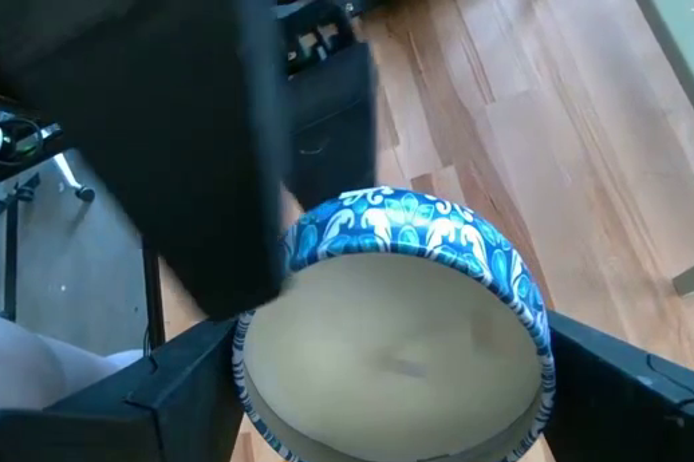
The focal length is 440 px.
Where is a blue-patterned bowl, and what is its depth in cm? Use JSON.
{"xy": [393, 360], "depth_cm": 9.4}
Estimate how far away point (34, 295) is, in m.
1.850
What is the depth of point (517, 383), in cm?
8.7
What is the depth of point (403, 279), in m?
0.085
